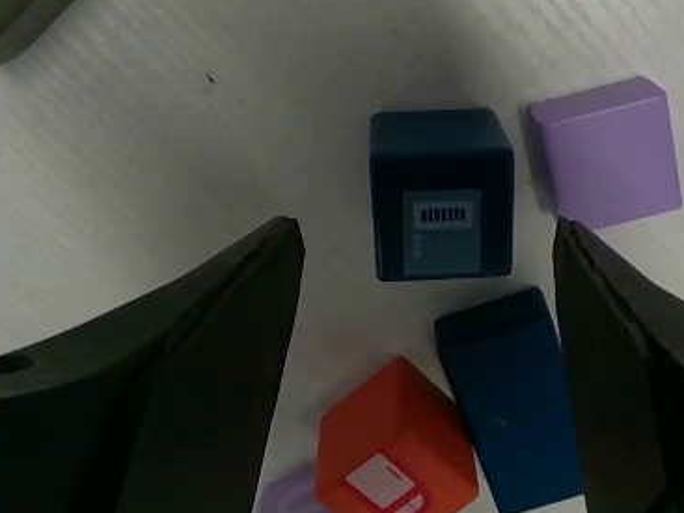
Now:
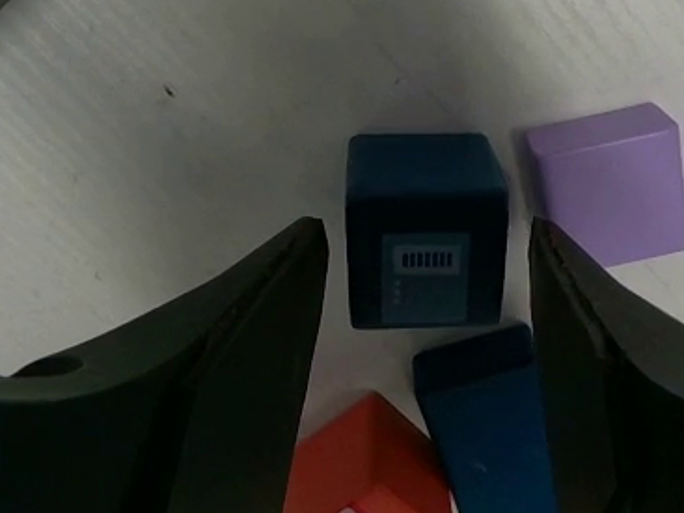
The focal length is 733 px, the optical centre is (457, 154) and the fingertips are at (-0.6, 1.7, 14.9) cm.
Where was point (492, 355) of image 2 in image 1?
[509, 314]
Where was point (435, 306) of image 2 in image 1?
[452, 258]
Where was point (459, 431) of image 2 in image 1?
[480, 387]
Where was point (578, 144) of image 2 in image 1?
[576, 113]
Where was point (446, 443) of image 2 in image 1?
[467, 398]
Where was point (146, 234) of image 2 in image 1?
[190, 209]
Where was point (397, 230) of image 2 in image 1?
[416, 188]
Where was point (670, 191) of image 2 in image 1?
[661, 152]
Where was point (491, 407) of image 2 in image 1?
[508, 362]
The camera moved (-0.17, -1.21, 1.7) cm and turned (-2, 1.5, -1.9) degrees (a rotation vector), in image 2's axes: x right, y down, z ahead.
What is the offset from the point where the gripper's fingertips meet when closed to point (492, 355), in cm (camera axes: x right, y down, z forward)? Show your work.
Same point in image 1: (509, 314)
Lens distortion: small
With the camera's turn undone = (509, 314) rotated by (2, -1.5, 1.9) degrees = (485, 288)
Disparity in y = 288 - 355 = -67 px
Pixels from centre = 288 - 154 = 134 px
Depth = (focal length * move down - pixels from centre * move ahead) / disparity = (733 * (-1.21) - 134 * 1.7) / (-67) = (-886.93 - 227.8) / (-67) = -1114.73 / (-67) = 16.6 cm
Right of the camera = (x - centre x) * depth / focal length = (492 - 457) * 16.6 / 733 = 0.8 cm
Down from the camera = (y - centre y) * depth / focal length = (355 - 154) * 16.6 / 733 = 4.6 cm
From the fingertips = (right, down, depth) - fingertips = (0.8, 4.6, 16.6) - (-0.6, 1.7, 14.9) = (1.4, 2.9, 1.7) cm
Would closing now pinch that exact spot? no
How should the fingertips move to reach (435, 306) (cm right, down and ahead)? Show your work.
Same point in image 1: (452, 258)
Lens distortion: small
With the camera's turn undone = (452, 258) rotated by (2, -1.5, 1.9) degrees = (430, 232)
Disparity in y = 232 - 306 = -74 px
Pixels from centre = 232 - 154 = 78 px
Depth = (focal length * move down - pixels from centre * move ahead) / disparity = (733 * (-1.21) - 78 * 1.7) / (-74) = (-886.93 - 132.6) / (-74) = -1019.53 / (-74) = 13.8 cm
Right of the camera = (x - centre x) * depth / focal length = (435 - 457) * 13.8 / 733 = -0.4 cm
Down from the camera = (y - centre y) * depth / focal length = (306 - 154) * 13.8 / 733 = 2.9 cm
From the fingertips = (right, down, depth) - fingertips = (-0.4, 2.9, 13.8) - (-0.6, 1.7, 14.9) = (0.2, 1.2, -1.1) cm
Would closing now pinch that exact spot? yes
